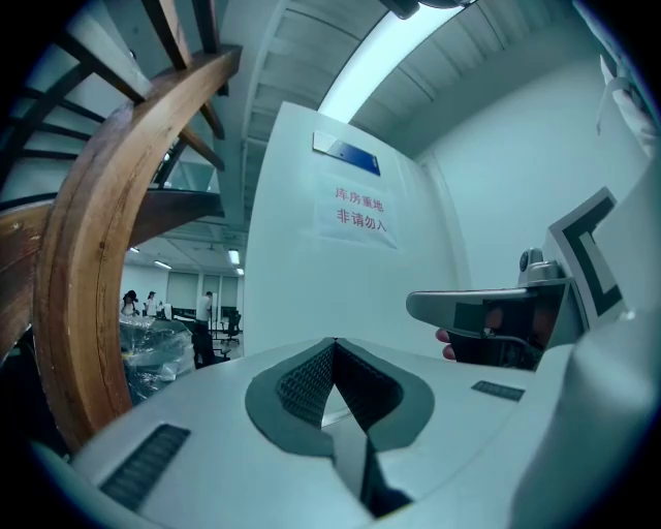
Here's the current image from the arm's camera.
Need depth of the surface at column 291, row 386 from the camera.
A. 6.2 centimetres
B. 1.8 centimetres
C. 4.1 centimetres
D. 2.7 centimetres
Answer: A
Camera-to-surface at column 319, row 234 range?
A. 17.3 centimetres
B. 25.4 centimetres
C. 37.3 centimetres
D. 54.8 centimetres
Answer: C
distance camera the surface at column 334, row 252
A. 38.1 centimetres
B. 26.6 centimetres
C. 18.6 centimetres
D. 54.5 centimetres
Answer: A
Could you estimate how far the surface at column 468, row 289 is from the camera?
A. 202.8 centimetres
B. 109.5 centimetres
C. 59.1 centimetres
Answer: C
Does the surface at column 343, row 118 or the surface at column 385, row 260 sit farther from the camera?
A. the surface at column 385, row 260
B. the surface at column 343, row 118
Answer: B
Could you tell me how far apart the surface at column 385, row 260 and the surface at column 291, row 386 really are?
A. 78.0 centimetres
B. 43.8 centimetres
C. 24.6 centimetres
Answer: B
